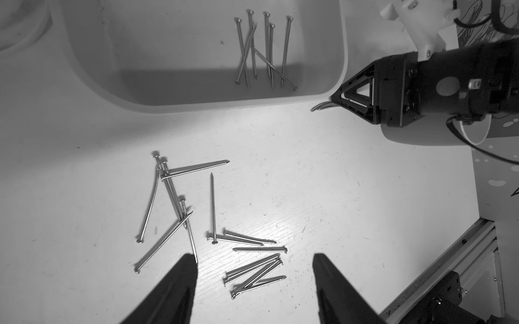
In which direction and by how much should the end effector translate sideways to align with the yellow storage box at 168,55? 9.3 centimeters to the left
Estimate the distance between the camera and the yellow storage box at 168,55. roughly 19.0 centimeters
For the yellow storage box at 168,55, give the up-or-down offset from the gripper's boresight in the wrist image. 9.2 centimeters up
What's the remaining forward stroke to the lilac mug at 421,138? roughly 18.7 centimeters
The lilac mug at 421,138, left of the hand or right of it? right
